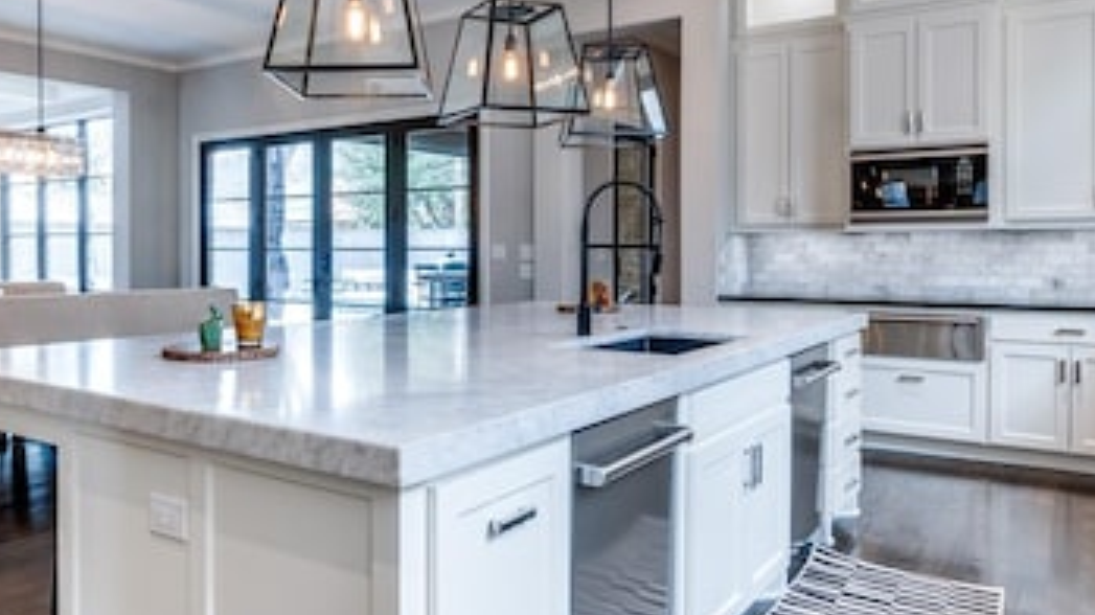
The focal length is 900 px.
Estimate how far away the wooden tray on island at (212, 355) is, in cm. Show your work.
Endpoints: (160, 353), (278, 353)
Physical size ≈ 27.8 cm
Size in pixels = 278 − 160 = 118 px
Depth = focal length × physical size / size in pixels = 900 × 27.8 / 118 = 212.0 cm
